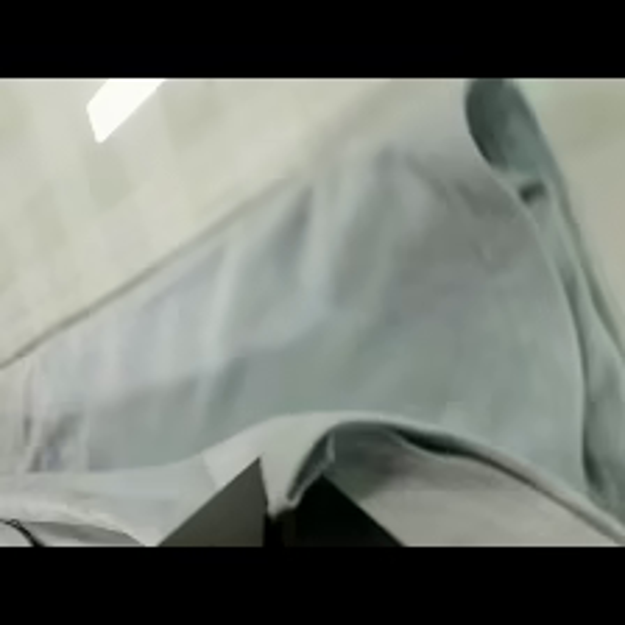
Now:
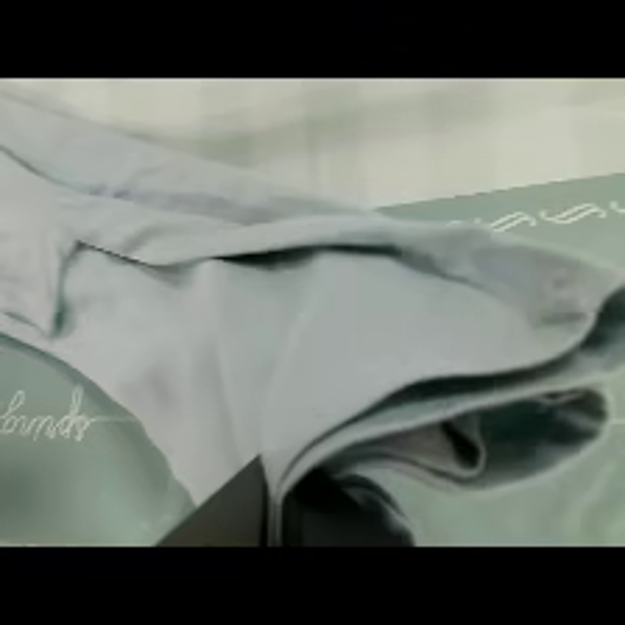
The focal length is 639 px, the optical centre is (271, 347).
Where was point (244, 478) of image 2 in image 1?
on the gripper
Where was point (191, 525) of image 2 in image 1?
on the gripper
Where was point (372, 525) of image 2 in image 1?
on the gripper
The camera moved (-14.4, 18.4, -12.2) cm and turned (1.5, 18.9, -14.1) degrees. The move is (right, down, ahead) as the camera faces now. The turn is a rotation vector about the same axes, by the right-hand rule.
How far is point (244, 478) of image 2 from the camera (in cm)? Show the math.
In image 1: it moves with the camera, so can't triangulate
Depth by eye ≈ 17.2 cm
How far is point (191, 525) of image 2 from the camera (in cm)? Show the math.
In image 1: it moves with the camera, so can't triangulate
Depth by eye ≈ 14.0 cm
